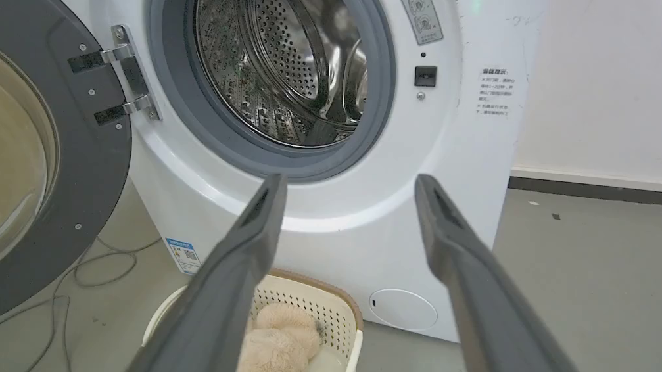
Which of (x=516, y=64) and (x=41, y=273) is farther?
(x=41, y=273)

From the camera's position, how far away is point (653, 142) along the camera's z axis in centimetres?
70.0

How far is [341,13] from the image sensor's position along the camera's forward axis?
2.211 feet

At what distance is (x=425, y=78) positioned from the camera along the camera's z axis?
0.332m

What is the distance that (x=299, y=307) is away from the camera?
57.9cm

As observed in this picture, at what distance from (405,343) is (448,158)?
39.8 cm

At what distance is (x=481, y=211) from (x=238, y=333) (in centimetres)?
36.9

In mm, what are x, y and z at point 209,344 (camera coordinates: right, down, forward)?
(-23, 30, 64)

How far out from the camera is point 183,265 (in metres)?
0.728

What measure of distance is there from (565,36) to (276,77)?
66.6 centimetres

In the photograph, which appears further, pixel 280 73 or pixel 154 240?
pixel 154 240

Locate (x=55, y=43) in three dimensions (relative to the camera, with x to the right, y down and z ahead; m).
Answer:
(-0.330, -0.170, 0.373)

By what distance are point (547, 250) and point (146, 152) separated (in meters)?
0.851

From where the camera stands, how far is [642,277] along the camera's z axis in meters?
0.634

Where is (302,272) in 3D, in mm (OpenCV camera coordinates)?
(-51, 151, 578)

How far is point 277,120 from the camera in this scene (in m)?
0.760

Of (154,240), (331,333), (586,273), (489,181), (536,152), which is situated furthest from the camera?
(154,240)

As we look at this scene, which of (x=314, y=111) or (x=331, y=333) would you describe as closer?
(x=331, y=333)

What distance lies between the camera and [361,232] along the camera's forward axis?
47.2 centimetres

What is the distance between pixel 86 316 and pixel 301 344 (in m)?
0.532

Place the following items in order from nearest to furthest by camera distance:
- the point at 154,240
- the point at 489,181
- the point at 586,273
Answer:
the point at 489,181 → the point at 586,273 → the point at 154,240

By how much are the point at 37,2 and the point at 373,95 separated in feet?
1.297

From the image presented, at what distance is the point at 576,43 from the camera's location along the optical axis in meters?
0.640
